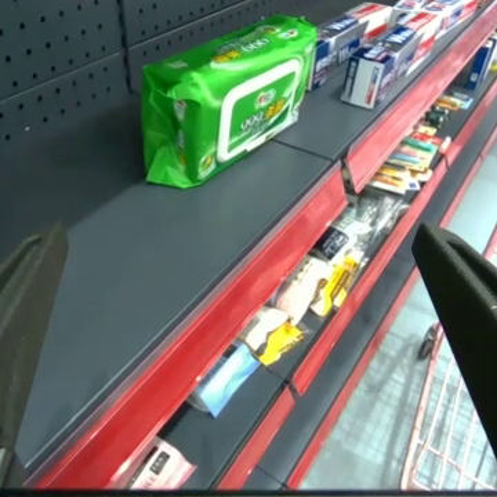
**What's the actual width across the green wipes pack at (x=224, y=95)?
1. 6.2 centimeters
2. 3.5 centimeters
3. 2.0 centimeters
4. 10.8 centimeters**
4. 10.8 centimeters

**how far away is the green wipes pack at (x=224, y=95) from the grey shelf deck at (x=126, y=262)
1. 7.8 centimeters
2. 16.3 centimeters**
2. 16.3 centimeters

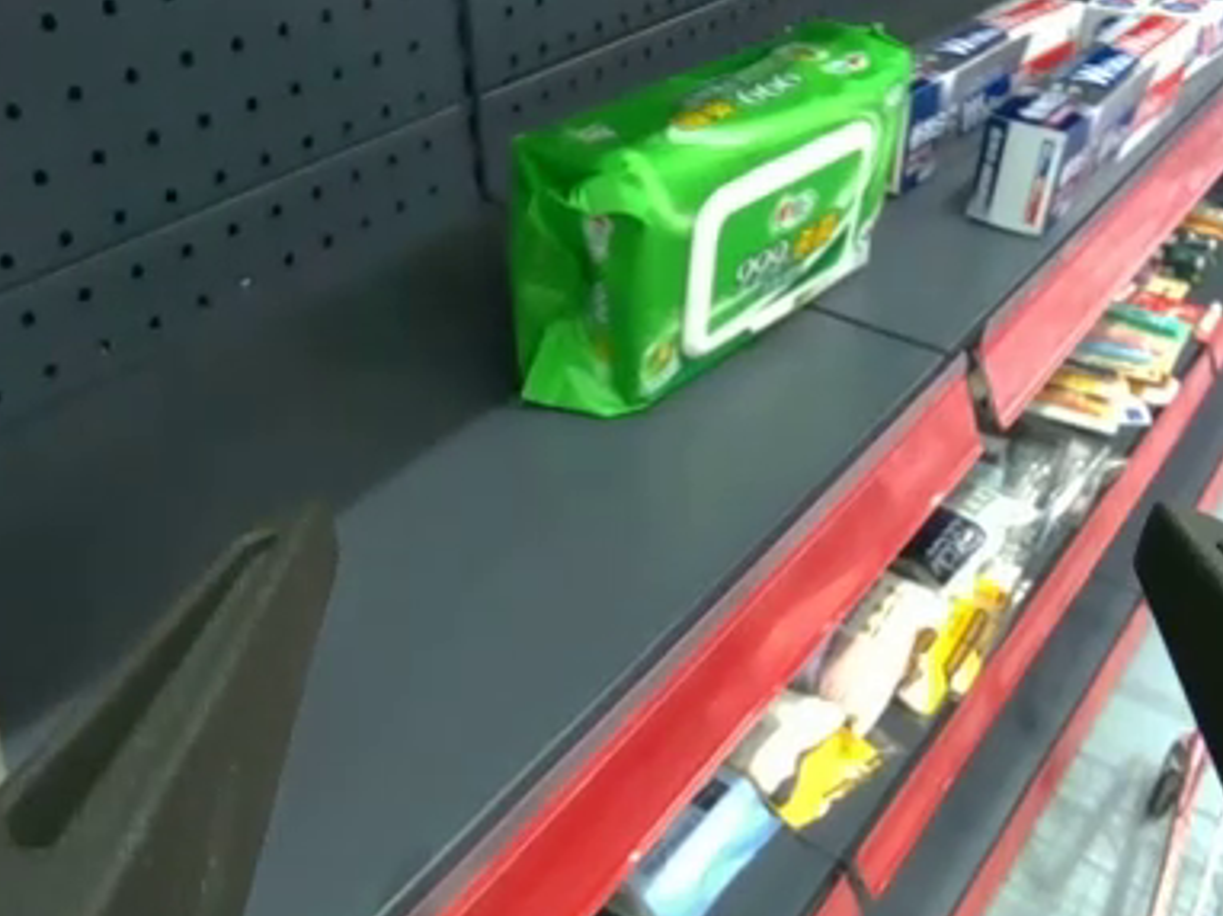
**how far away is the green wipes pack at (x=702, y=209) from the grey shelf board at (x=571, y=594)
1. 7.4 centimeters
2. 15.2 centimeters
3. 3.6 centimeters**
2. 15.2 centimeters

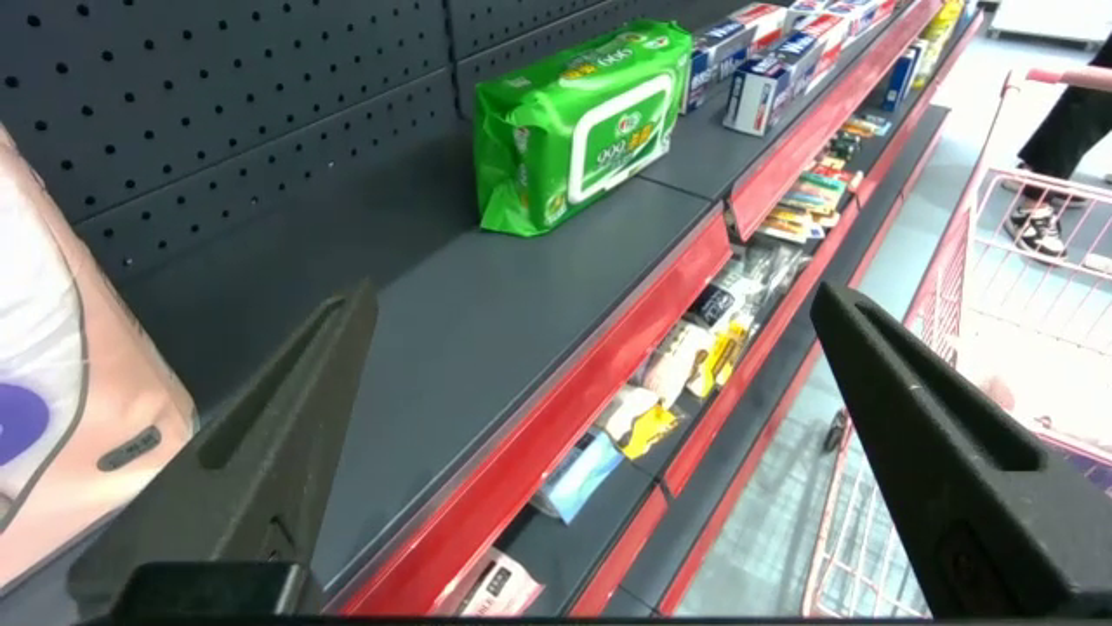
**how far away is the green wipes pack at (x=575, y=122) from the bare shelf at (x=522, y=305)
1. 8.8 centimeters
2. 12.9 centimeters**
2. 12.9 centimeters

